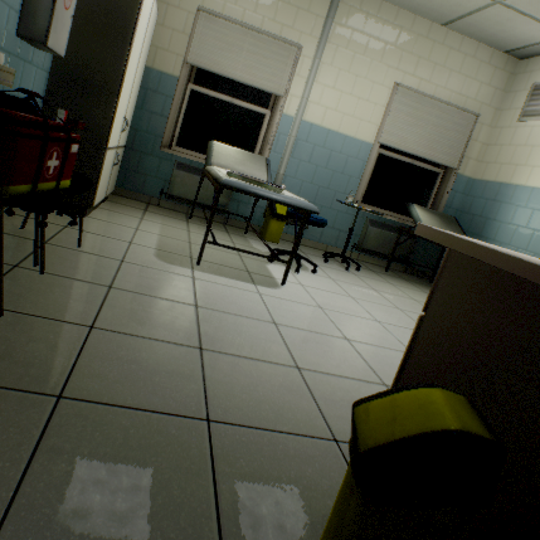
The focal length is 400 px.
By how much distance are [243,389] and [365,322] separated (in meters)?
1.65

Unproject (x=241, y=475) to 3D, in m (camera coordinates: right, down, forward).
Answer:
(-0.09, 0.61, 1.29)

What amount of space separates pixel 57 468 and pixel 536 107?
20.2 feet

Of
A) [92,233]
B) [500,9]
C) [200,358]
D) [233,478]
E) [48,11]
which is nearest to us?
[233,478]

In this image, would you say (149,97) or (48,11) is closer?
(48,11)

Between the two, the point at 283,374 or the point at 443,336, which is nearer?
the point at 443,336

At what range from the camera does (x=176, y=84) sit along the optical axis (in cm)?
462

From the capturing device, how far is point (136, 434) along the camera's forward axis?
4.23ft

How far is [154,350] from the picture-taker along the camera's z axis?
178cm

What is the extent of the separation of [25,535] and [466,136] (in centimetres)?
625

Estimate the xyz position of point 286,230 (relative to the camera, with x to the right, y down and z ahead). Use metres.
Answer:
(0.21, -0.56, 5.54)

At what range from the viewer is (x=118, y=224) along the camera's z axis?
3.58m

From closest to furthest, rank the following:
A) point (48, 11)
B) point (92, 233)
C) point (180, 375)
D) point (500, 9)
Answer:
1. point (180, 375)
2. point (48, 11)
3. point (92, 233)
4. point (500, 9)

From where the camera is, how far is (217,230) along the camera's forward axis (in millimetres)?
4724

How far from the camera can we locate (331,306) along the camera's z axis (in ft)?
10.8

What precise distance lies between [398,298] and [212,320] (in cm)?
262

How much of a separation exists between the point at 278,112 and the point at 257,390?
161 inches

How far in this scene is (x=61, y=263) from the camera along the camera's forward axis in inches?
91.5

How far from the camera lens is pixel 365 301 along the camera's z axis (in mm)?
3781

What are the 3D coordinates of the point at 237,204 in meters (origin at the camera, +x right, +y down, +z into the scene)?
(-0.44, -0.88, 5.27)

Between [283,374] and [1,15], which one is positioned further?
[1,15]

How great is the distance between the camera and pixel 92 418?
4.22ft

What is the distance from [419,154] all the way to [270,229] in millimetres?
2405
